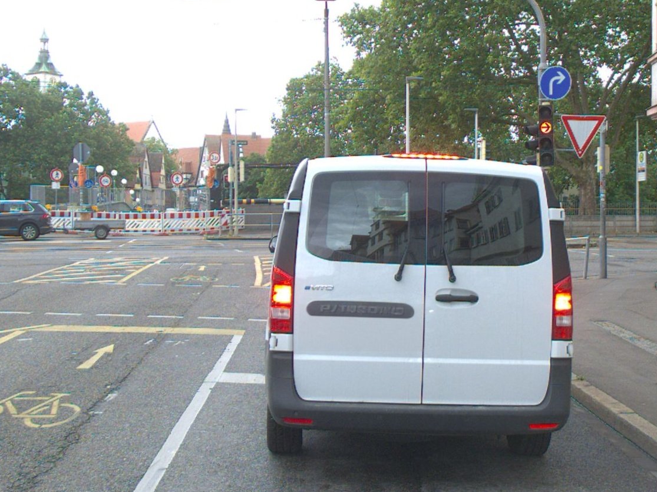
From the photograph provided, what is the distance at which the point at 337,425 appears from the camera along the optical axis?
5347 millimetres

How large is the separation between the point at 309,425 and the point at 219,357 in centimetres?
500

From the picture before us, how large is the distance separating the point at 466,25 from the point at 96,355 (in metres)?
38.1

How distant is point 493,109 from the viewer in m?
49.2

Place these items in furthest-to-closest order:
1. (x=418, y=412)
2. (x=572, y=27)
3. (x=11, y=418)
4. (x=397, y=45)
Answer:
(x=397, y=45) → (x=572, y=27) → (x=11, y=418) → (x=418, y=412)

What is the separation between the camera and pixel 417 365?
5402 millimetres

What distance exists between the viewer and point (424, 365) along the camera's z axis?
17.7 ft

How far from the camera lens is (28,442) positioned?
257 inches

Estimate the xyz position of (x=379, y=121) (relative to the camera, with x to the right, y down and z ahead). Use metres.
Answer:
(2.60, -6.03, 48.14)

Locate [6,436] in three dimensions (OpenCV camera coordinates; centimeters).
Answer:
(-221, 125, 669)

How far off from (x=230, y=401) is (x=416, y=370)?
9.45ft

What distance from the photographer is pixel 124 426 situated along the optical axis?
6.96 metres

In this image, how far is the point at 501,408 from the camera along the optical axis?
17.9 ft

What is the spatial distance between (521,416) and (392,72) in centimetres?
4226

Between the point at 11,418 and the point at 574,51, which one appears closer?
the point at 11,418

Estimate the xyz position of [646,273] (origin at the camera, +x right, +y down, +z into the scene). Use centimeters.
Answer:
(704, 58, 2082)

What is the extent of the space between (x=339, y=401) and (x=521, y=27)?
42038mm

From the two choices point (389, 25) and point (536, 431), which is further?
point (389, 25)

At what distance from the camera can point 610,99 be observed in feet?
169

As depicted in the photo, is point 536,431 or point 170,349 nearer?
point 536,431

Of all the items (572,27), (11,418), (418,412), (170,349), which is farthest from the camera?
(572,27)

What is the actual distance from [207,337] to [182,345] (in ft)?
2.18

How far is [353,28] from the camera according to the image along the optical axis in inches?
1759
